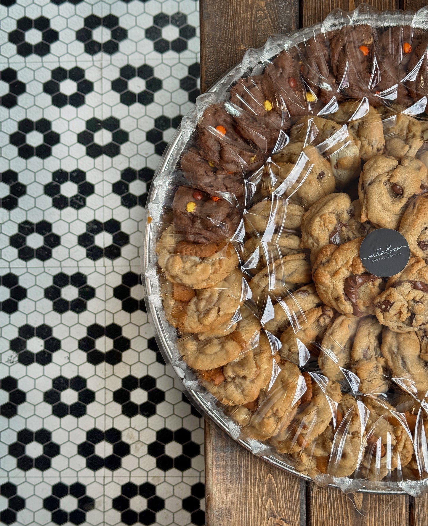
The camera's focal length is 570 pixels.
**How far does the melted chocolate chunk near (354, 288) lie from the point of view of this shot? (in centimeters) Answer in JSON.**
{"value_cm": 53.0}

**How far does the surface at (192, 128) lie from the point of view of this shot? (in centimeters) Answer in JSON.**
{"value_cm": 58.7}

**How far does the peanut butter cookie near (195, 260) lie from the point of view of this shot? (in centimeters) Answer in JSON.**
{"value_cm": 56.9}

**How far does the chocolate chip cookie near (384, 440) lie from the point of view of this shot? (in centimeters) Answer in JSON.**
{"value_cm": 56.7}

**How far does the round black sticker near (384, 252) lie from the point of view of this shot? (in centimeters) Answer in JSON.**
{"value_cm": 52.0}

**How far does the surface at (400, 213) lie from the point of view of this shot? (in centimeters) Answer in JSON.**
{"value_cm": 53.2}

**What depth would a depth sensor at the camera report for the surface at (226, 274)? (in centimeters) Answer in JSON.**
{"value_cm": 56.9}

